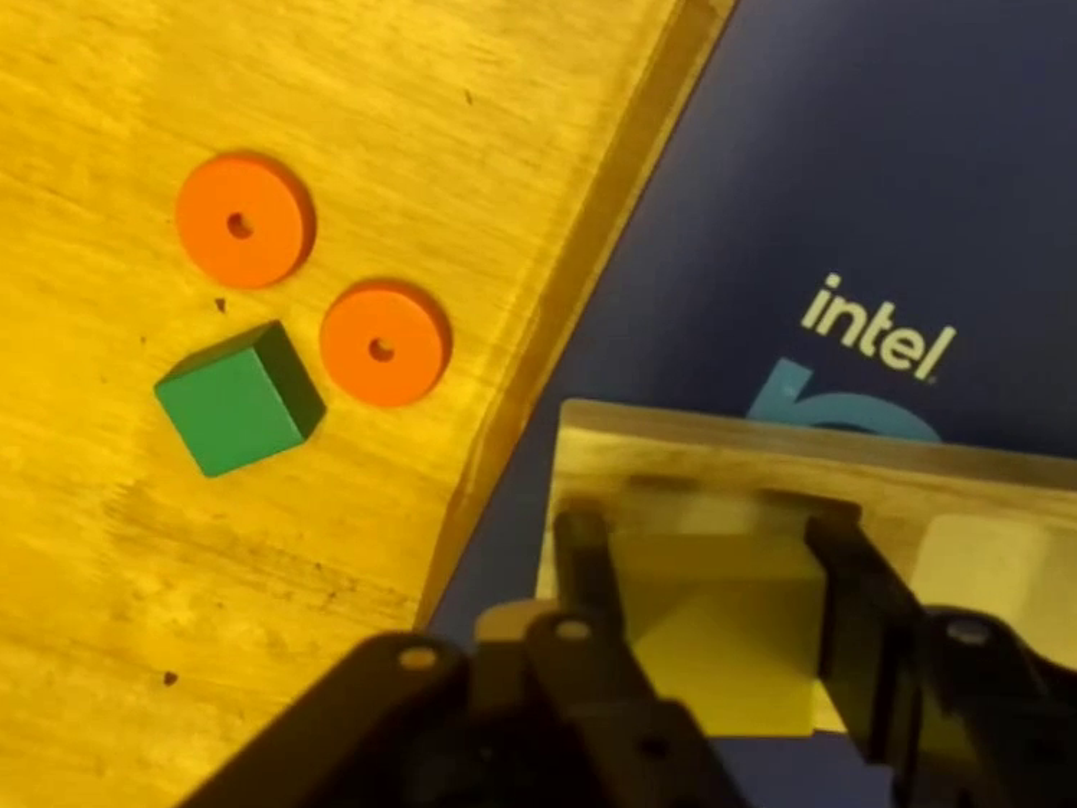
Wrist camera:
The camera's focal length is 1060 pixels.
**Give your best guess for how wide the holed round orange-red disc @ (244, 200) is. Report lengths in cm.**
3.8 centimeters

